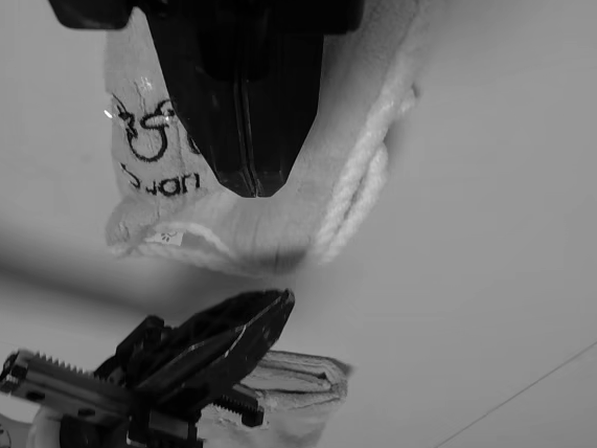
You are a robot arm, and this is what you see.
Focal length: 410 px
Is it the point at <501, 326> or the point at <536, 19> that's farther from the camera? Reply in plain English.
I'd go with the point at <501, 326>.
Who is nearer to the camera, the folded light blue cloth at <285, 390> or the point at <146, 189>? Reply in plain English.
The point at <146, 189> sits closer.
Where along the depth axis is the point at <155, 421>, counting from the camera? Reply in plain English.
It's 0.171 m away.
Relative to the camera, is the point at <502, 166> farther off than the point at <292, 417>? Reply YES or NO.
NO.
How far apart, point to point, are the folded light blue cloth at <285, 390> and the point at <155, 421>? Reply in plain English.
roughly 0.207 m
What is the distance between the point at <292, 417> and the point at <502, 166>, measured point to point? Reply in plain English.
Somewhere around 0.276 m.
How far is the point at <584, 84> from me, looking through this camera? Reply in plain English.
It's 0.205 m away.
